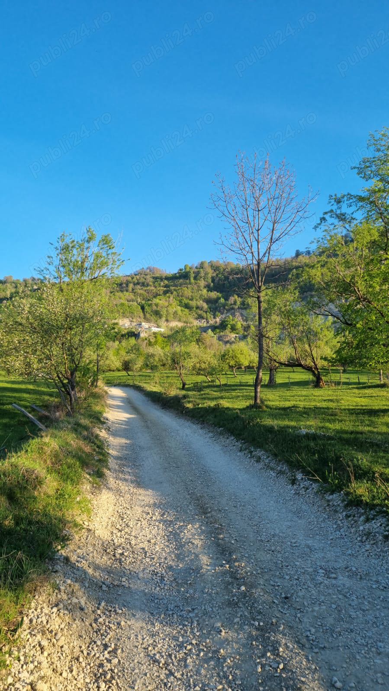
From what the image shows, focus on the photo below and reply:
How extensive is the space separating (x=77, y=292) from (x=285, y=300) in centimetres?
2301

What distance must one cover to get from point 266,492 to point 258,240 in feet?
57.7

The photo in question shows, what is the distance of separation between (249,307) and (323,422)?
108ft

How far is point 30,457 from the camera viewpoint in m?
9.38

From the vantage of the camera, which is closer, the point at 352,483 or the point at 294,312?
the point at 352,483

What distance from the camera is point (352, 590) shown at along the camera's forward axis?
573 cm

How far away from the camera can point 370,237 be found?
22141 mm

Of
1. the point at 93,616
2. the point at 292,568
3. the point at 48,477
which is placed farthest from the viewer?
the point at 48,477

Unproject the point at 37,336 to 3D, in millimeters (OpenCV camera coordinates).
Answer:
(-10041, -555, 19578)

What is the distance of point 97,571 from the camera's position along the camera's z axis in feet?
21.1

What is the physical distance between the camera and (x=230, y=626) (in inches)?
198

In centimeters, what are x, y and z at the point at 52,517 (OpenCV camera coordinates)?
(-344, 416, 738)

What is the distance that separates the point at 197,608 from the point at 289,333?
34.8 meters

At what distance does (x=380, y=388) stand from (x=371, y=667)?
36.7 m

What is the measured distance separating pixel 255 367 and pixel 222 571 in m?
69.0

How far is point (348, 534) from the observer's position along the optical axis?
7469mm

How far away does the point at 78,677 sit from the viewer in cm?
430

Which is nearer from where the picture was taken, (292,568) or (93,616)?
(93,616)

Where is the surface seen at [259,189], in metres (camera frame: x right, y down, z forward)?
(4.66, -11.13, 21.77)

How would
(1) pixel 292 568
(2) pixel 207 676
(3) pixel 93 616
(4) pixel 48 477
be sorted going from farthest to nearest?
1. (4) pixel 48 477
2. (1) pixel 292 568
3. (3) pixel 93 616
4. (2) pixel 207 676

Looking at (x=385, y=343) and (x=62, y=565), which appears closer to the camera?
(x=62, y=565)

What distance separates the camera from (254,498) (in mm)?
10000

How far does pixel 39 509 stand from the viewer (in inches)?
296
